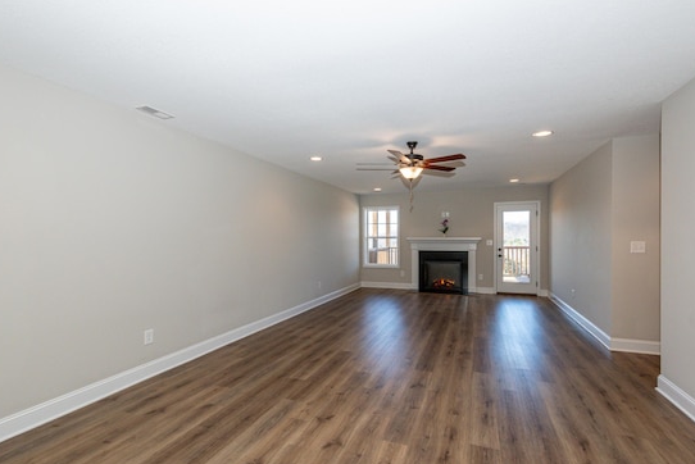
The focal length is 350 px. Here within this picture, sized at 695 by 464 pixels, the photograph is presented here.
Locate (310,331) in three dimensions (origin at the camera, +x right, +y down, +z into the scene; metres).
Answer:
(-0.51, 1.40, 4.83)

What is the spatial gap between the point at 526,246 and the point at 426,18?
7.04 m

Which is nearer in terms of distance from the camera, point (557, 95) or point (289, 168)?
point (557, 95)

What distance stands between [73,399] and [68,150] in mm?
1890

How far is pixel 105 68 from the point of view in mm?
2394

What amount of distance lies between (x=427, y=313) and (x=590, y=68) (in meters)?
4.43

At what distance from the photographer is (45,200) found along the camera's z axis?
98.9 inches

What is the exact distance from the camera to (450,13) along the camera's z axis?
1771 mm

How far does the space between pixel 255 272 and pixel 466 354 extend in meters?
2.90

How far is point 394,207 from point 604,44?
665 cm

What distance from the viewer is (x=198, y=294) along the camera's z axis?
152 inches

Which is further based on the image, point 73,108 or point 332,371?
point 332,371

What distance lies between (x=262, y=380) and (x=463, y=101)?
9.99 ft

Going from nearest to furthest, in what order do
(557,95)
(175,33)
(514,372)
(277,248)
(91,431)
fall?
(175,33), (91,431), (557,95), (514,372), (277,248)

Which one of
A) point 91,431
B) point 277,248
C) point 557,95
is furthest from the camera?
point 277,248

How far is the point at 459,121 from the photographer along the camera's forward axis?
338 centimetres

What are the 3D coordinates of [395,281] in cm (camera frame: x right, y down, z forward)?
(122, 125, 868)

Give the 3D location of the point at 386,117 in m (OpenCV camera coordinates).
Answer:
(0.37, -1.07, 3.27)

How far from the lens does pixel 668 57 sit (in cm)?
220

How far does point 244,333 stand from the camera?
179 inches

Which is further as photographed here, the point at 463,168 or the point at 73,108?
the point at 463,168

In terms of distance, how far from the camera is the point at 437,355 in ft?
12.5
